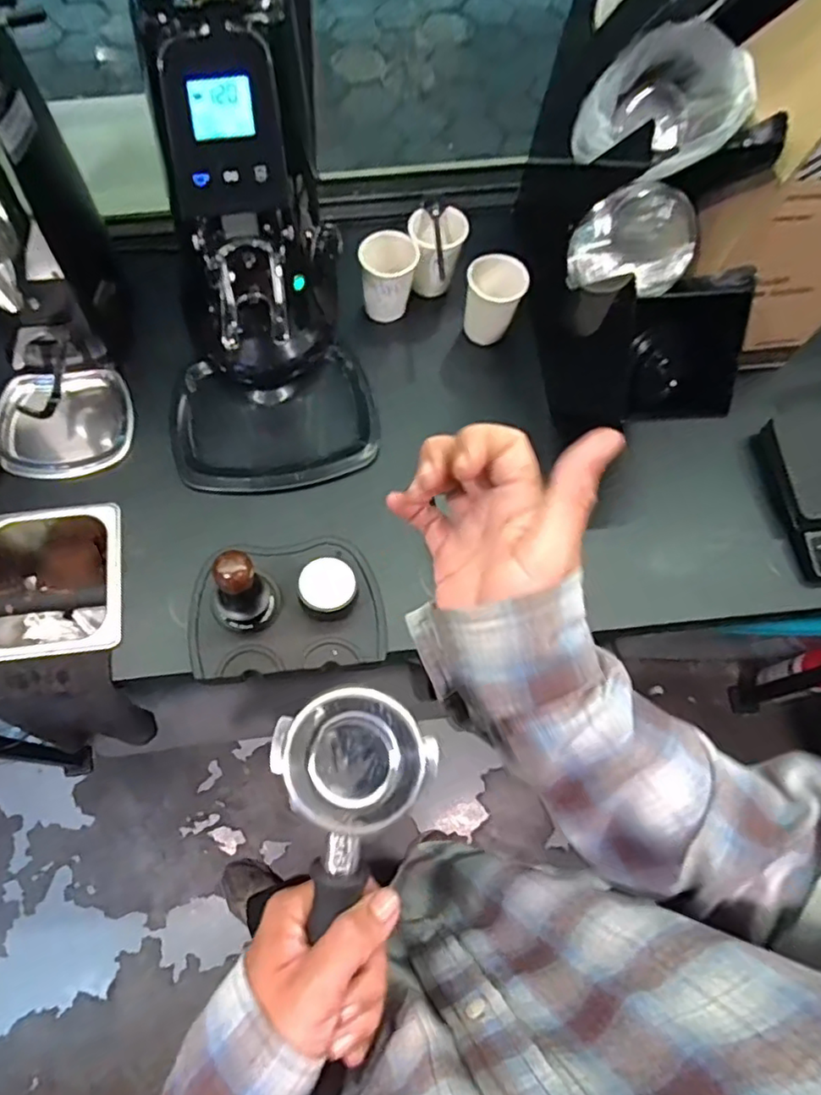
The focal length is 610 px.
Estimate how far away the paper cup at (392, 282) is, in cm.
75.3
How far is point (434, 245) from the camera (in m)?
0.726
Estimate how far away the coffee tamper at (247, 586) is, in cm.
61.0
